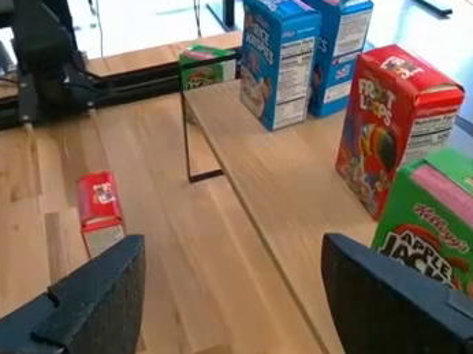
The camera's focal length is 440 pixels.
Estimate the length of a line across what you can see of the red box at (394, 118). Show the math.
True size ≈ 12.5 cm
Opposite edges: (363, 203), (418, 57)
Size in pixels = √((418 - 363)² + (203 - 57)²) = 156 px
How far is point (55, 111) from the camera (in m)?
0.753
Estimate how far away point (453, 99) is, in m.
0.295
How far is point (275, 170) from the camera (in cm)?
42.4
